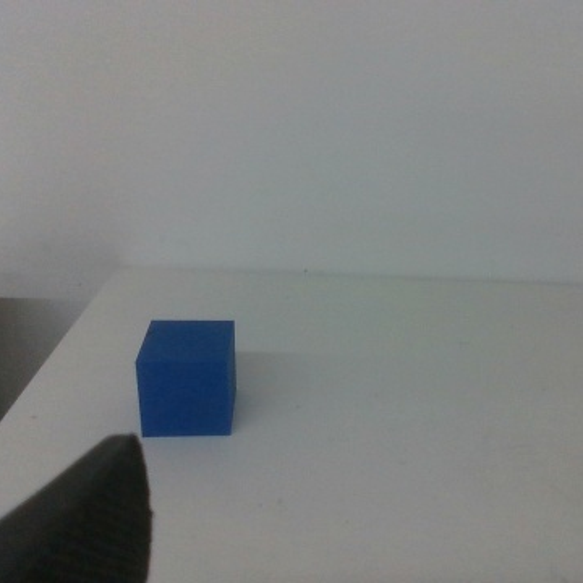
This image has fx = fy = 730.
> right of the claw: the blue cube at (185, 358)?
Nope
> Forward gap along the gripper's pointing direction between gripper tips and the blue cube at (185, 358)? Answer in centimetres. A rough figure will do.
About 28 centimetres.
